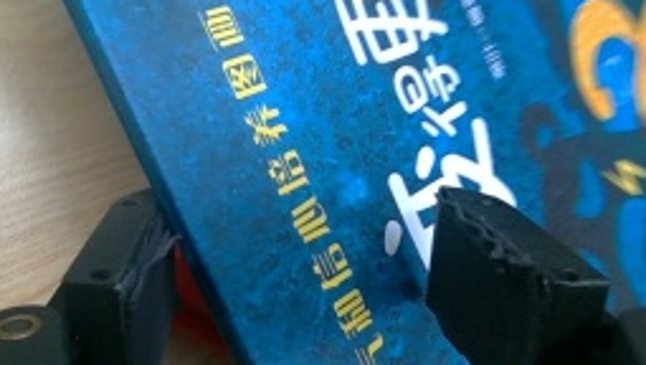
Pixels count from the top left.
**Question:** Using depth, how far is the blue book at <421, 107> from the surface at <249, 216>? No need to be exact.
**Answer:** Roughly 5 cm.

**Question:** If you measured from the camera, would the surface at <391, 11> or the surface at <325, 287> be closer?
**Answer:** The surface at <325, 287>.

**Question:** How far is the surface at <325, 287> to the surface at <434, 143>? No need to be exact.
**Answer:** Roughly 4 cm.

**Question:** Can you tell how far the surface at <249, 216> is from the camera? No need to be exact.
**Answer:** Roughly 9 cm.

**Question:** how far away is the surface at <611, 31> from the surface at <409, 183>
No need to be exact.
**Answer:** Roughly 11 cm.

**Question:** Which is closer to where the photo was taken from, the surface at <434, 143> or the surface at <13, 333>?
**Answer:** The surface at <13, 333>.

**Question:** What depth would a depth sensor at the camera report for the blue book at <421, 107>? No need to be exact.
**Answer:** Roughly 12 cm.

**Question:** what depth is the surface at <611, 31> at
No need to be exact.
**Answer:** Roughly 19 cm.

